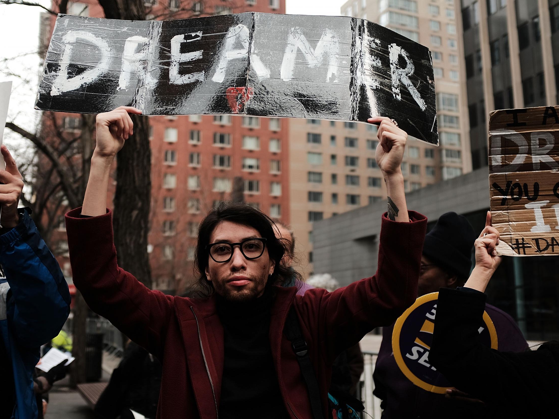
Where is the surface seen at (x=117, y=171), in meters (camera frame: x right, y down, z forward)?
(-2.17, -0.51, 8.23)

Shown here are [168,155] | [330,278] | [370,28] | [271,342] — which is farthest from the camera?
[168,155]

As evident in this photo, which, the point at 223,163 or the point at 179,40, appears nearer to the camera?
the point at 179,40

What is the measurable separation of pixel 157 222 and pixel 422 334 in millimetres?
46711

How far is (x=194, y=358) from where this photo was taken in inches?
91.8

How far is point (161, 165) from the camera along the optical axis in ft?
200

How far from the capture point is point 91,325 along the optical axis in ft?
81.3

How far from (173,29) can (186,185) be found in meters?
62.1

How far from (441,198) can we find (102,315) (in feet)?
96.5

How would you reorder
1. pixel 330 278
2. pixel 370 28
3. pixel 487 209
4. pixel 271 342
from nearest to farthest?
pixel 271 342 < pixel 370 28 < pixel 330 278 < pixel 487 209

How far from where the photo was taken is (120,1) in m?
7.58

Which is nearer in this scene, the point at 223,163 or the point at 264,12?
the point at 264,12

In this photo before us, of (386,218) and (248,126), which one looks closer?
(386,218)

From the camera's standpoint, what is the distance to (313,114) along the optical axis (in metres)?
2.70

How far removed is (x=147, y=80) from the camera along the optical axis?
286cm

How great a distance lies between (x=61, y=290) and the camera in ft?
8.07

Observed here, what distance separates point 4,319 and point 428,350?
6.36 feet

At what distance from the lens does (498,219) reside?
8.96 ft

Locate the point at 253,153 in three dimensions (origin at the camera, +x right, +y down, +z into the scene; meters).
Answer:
(-2.99, -6.50, 71.08)

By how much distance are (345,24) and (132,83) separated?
1021 mm

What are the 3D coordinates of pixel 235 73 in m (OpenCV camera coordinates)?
(-0.20, -0.62, 2.81)

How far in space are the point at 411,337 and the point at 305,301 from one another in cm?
77

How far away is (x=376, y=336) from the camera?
3549 centimetres
